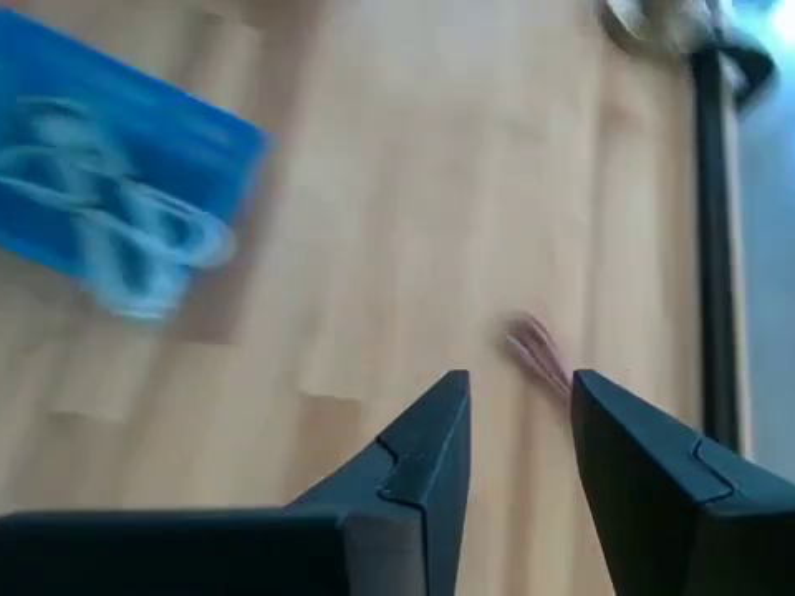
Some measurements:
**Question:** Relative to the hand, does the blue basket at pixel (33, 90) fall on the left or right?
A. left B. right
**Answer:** A

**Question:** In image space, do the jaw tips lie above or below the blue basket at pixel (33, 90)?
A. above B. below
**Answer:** B

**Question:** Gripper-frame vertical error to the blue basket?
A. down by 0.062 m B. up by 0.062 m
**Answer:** B

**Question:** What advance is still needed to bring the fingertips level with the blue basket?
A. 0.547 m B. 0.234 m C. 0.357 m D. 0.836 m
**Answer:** B

